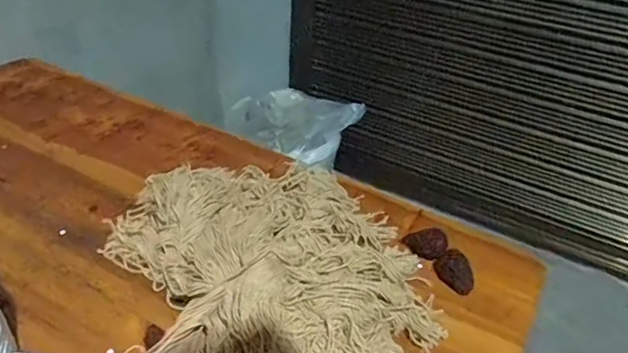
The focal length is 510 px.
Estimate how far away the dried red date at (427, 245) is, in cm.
53.4
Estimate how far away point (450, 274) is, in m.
0.496
